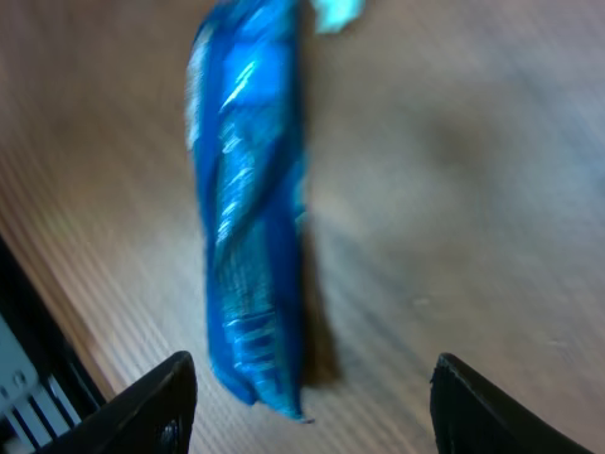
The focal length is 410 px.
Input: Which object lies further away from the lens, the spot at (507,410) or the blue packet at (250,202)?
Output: The more distant is the blue packet at (250,202).
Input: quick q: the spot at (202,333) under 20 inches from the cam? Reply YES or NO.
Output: YES.
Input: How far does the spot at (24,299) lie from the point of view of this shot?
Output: 10.5 inches, roughly.
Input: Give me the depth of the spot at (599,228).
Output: Somewhere near 6.1 inches.
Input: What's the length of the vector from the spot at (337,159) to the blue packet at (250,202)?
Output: approx 1.8 inches
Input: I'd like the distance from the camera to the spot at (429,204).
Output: 6.9 inches, roughly.
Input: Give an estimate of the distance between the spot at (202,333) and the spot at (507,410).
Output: Close to 7.5 inches.
